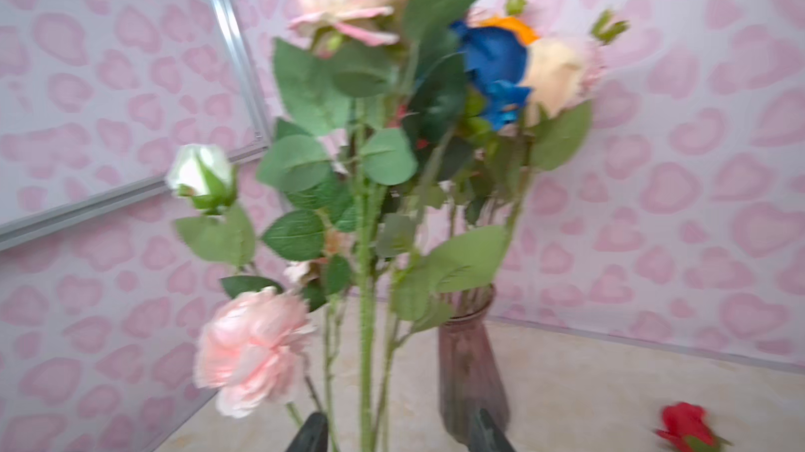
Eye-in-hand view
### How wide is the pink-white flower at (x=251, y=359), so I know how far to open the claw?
6.5 centimetres

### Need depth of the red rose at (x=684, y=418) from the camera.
39.6 centimetres

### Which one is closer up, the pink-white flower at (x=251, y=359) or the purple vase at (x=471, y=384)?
The pink-white flower

